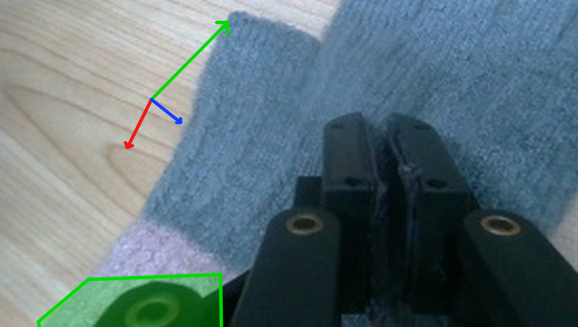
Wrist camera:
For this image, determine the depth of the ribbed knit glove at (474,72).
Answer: It's about 9.4 cm away.
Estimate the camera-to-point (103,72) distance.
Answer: Close to 15.3 cm.
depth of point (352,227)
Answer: 7.5 cm, roughly.
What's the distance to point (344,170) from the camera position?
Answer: It's 7.9 cm away.
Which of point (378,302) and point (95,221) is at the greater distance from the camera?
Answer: Point (95,221).
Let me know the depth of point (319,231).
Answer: Depth: 7.0 cm.
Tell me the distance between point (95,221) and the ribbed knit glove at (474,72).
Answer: Somewhere around 10.7 cm.
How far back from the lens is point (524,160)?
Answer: That's 8.6 cm.
